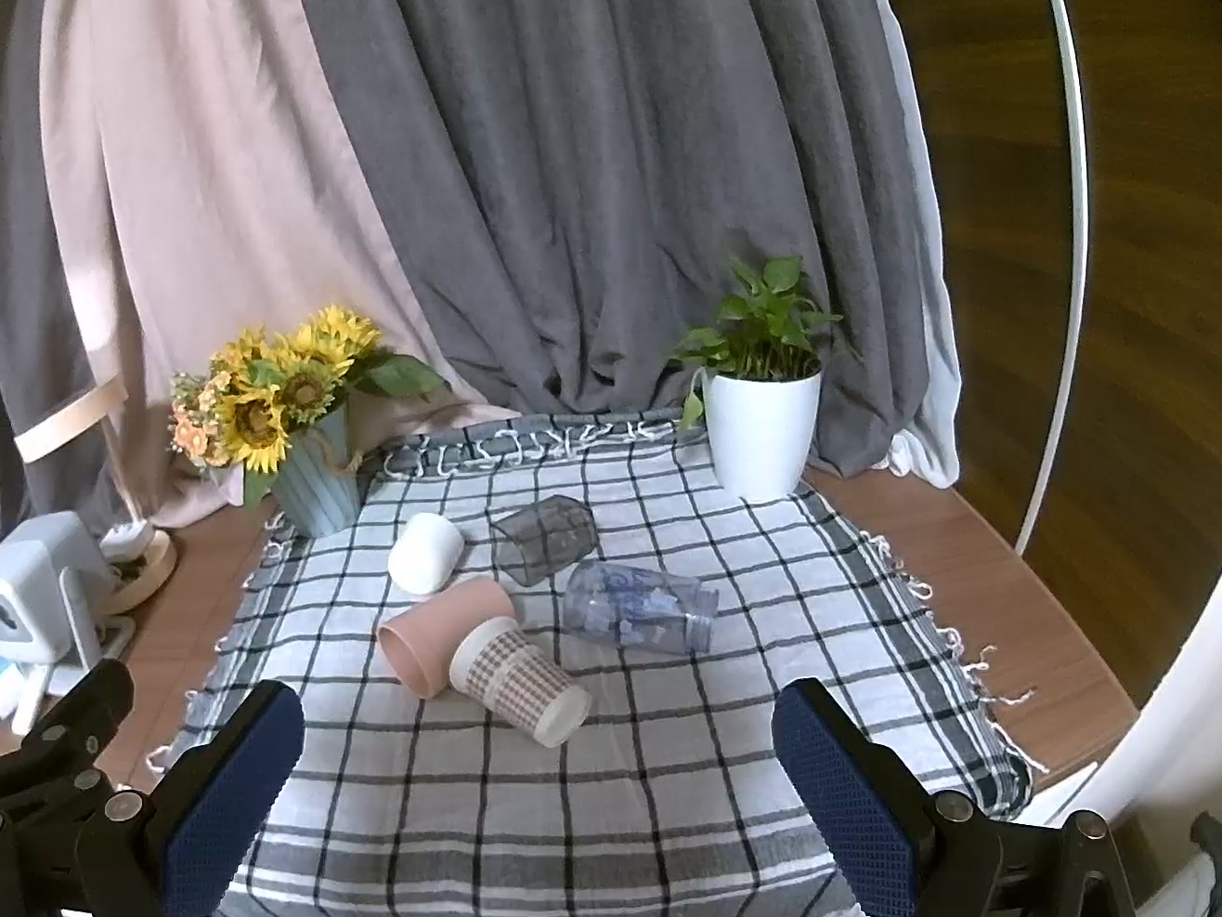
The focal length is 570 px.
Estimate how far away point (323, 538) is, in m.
0.70
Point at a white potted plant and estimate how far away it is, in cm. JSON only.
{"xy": [761, 411], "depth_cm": 56.3}
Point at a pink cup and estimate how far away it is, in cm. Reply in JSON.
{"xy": [440, 635], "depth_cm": 44.1}
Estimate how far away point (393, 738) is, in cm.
43.0
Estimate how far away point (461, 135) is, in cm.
56.1
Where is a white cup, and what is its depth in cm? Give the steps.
Location: (425, 551)
Endpoints: (406, 593), (445, 517)
Size in pixels = √((445 − 406)² + (593 − 517)²) = 85 px
True size ≈ 8.7 cm
Distance from the camera = focal length × true size ÷ size in pixels = 570 × 8.7 ÷ 85 = 58.3 cm
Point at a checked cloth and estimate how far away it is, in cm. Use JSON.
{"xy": [621, 773], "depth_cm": 37.7}
